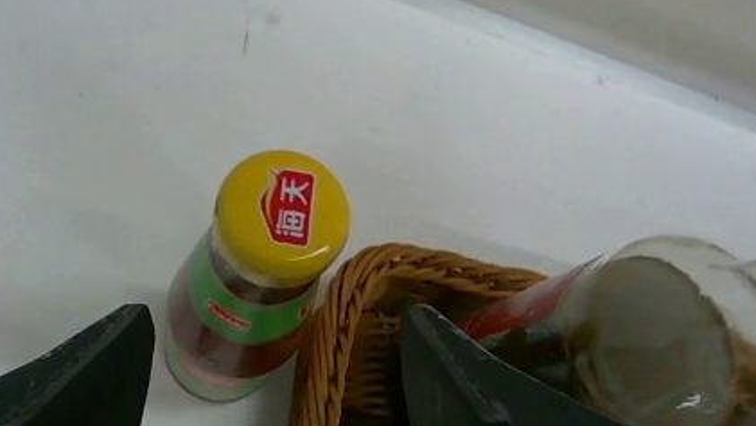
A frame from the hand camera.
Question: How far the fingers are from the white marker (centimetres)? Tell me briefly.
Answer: There isn't a white marker in this view.

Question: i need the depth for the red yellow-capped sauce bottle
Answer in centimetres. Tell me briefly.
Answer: Roughly 17.2 cm.

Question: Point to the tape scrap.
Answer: I don't see any tape scrap in this image.

